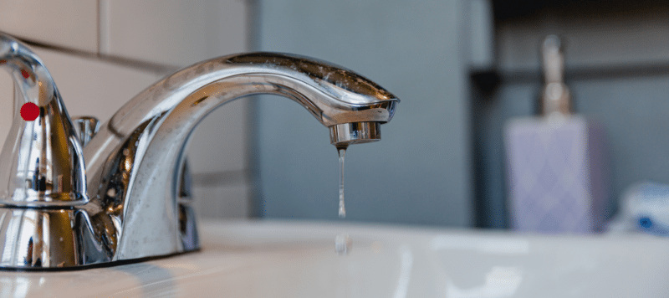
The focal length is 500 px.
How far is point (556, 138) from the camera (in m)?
0.569
